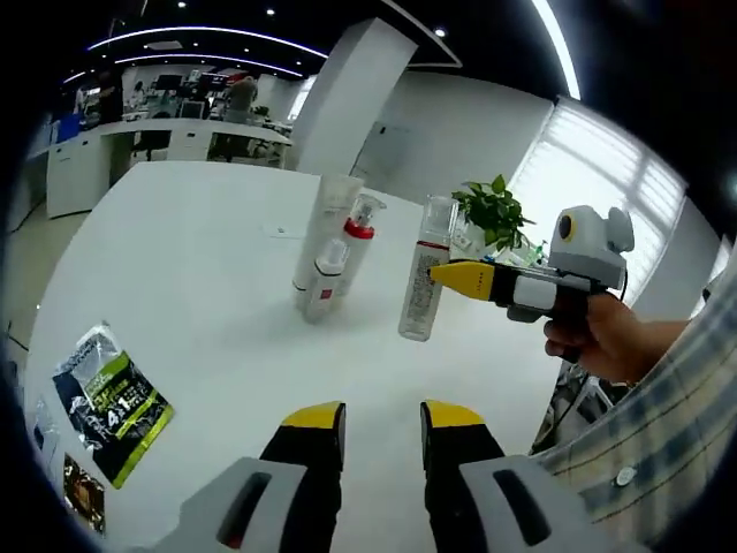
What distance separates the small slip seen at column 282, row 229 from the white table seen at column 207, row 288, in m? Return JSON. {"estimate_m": 0.243}
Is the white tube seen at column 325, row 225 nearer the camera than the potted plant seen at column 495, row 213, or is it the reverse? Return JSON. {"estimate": "white tube"}
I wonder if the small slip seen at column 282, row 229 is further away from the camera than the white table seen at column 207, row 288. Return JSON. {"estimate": true}
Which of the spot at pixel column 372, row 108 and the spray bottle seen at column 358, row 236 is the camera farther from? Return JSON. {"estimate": "spot at pixel column 372, row 108"}
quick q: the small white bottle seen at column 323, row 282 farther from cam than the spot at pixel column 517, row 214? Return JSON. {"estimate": false}
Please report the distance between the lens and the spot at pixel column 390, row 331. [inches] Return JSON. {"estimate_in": 14.6}
